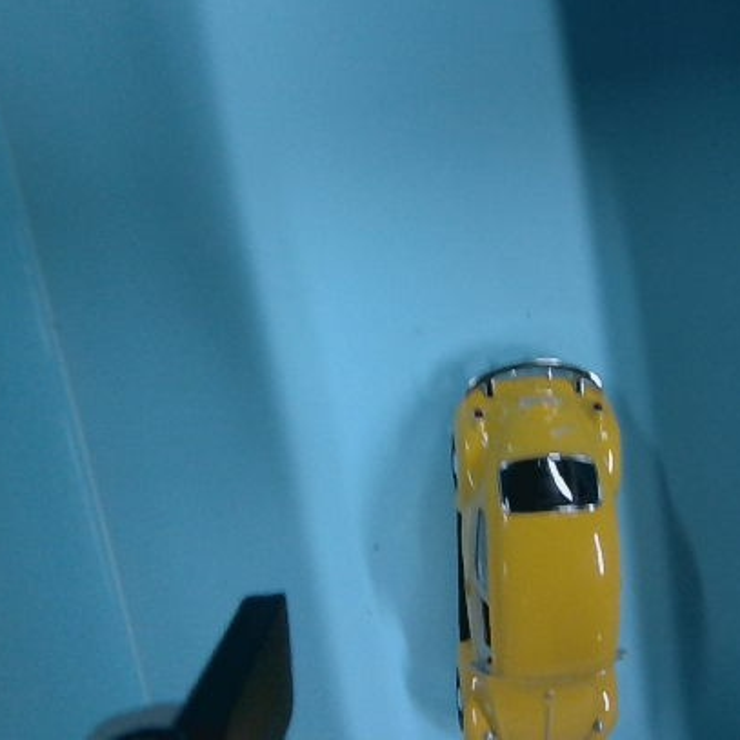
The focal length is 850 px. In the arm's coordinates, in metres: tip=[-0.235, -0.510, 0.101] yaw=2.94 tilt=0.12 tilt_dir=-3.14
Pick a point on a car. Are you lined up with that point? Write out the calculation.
Car: pixel (537, 459)
Where the gripper would land: (495, 498)
Error right in the picture ≈ 0.012 m
Error up in the picture ≈ 0.010 m
Picture right, in the arm's axes = (cos(yaw), sin(yaw)) = (cos(2.94), sin(2.94)) = (-0.980, 0.200)
Picture up, in the arm's axes = (-sin(yaw), cos(yaw)) = (-0.200, -0.980)
Move = error right × picture right + error up × picture up = 0.012 × (-0.980, 0.200) + 0.010 × (-0.200, -0.980) = (-0.014, -0.007) m
Target = tip + move = (-0.235, -0.510) + (-0.014, -0.007) = (-0.249, -0.517) m
Length of the move = √((-0.014)² + (-0.007)²) = 0.016 m
Lined up (within 0.02 m)? 0.016 < 0.02, so yes
